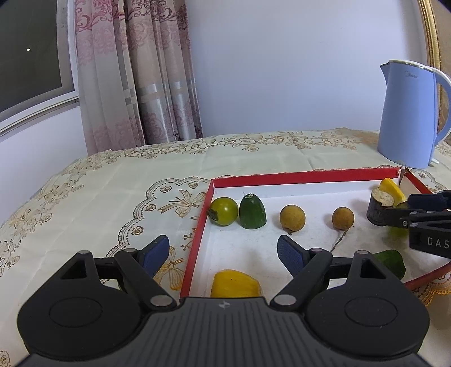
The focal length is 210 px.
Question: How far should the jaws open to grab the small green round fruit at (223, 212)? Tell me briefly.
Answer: Close to 3.4 centimetres.

